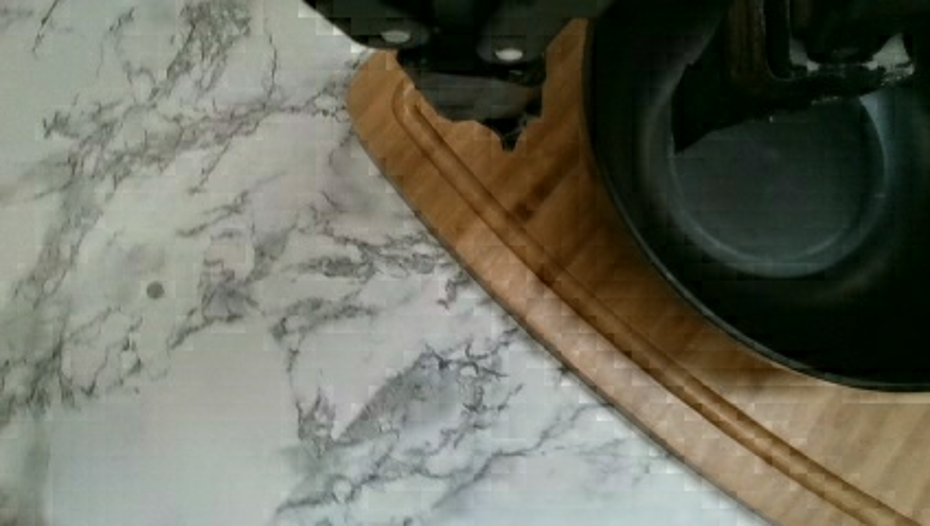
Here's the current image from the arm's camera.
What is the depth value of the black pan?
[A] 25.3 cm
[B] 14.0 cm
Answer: A
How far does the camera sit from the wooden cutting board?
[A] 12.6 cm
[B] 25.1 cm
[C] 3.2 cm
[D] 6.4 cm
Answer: B
